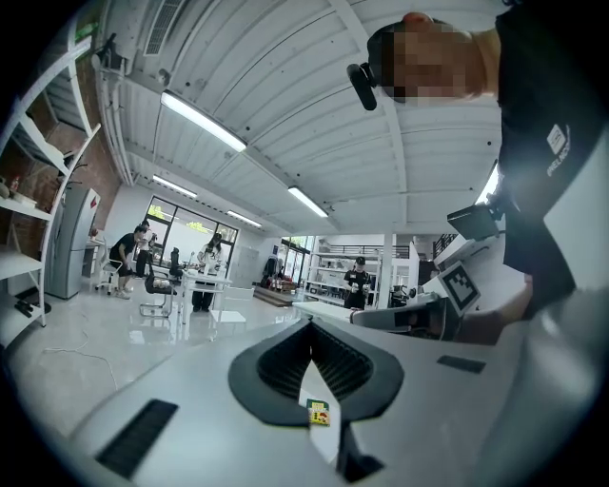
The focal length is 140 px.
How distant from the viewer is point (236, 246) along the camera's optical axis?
483.8 cm

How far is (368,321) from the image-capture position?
0.170 m

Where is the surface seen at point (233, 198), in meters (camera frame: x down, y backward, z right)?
(-1.300, -3.523, -1.971)

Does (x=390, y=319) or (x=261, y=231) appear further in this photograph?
(x=261, y=231)

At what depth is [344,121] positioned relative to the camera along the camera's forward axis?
1.356 m

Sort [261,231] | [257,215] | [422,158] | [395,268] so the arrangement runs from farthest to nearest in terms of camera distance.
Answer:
[395,268]
[261,231]
[257,215]
[422,158]

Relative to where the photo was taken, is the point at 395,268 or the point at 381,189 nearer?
the point at 381,189

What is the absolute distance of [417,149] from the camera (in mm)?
1409

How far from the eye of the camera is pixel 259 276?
5228 millimetres

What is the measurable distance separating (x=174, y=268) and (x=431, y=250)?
10.496 meters

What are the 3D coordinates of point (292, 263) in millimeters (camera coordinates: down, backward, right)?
(627, -5090, -508)

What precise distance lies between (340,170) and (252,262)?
14.048 feet

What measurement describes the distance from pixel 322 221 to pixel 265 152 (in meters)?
2.646

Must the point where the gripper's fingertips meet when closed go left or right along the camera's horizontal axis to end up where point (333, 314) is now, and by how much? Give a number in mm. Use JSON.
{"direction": "right", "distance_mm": 288}

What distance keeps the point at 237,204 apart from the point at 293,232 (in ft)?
6.705

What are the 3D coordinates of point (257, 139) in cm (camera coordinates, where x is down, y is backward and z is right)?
(-157.9, -176.5, -72.6)

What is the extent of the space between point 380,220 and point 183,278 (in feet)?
14.884

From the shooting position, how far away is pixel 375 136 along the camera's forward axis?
1.451m

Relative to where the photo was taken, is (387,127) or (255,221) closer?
(387,127)

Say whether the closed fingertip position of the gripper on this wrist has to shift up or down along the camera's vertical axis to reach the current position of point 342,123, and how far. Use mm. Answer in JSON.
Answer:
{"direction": "up", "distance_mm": 1537}

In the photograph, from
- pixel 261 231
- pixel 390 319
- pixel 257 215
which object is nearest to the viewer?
pixel 390 319

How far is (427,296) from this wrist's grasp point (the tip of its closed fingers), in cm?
18.1

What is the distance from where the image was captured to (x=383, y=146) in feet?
5.075

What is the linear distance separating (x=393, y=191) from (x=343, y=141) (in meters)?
1.402

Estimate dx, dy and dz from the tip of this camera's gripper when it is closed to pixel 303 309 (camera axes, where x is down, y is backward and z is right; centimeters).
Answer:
(71.6, -155.4, -5.4)

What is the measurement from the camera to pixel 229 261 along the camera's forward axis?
15.694 feet

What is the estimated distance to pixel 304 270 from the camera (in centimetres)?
512.1
